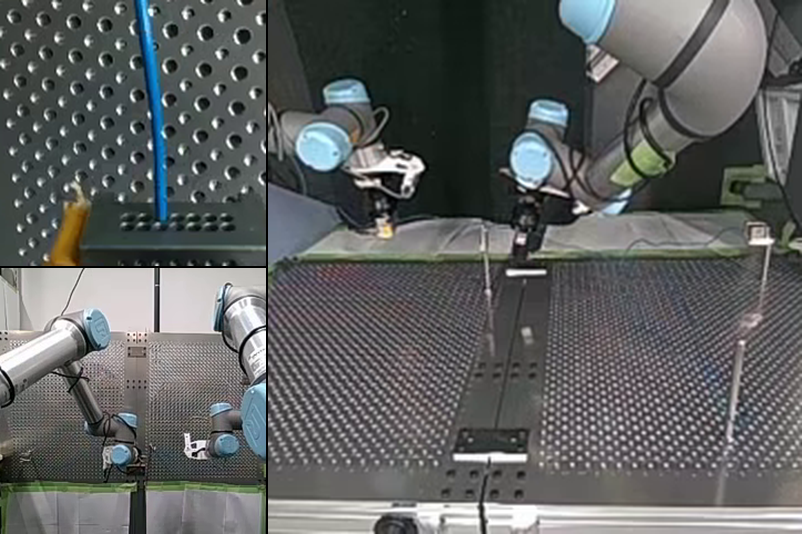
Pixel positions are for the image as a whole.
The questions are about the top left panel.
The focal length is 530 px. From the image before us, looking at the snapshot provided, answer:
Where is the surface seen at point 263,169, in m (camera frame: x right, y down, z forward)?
(0.075, 0.021, 0.300)

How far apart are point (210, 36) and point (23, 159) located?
155 millimetres

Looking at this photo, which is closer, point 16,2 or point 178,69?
point 178,69

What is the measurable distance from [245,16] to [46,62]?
0.13 meters

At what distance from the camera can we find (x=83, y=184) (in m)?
0.35

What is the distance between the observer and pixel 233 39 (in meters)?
0.28

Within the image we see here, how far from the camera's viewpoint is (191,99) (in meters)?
0.30

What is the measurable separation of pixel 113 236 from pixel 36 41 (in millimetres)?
241

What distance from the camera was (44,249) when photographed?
38.5 cm

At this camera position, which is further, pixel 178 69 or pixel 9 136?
pixel 9 136

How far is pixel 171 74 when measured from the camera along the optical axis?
0.30 metres

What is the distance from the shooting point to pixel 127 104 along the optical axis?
32.0 cm

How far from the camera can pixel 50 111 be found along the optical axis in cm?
34.6

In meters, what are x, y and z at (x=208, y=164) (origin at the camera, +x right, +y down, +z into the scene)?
(0.045, 0.019, 0.312)

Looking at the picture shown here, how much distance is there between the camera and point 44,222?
37.6 cm

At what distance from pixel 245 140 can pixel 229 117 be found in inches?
0.63

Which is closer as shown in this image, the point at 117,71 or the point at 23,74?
the point at 117,71
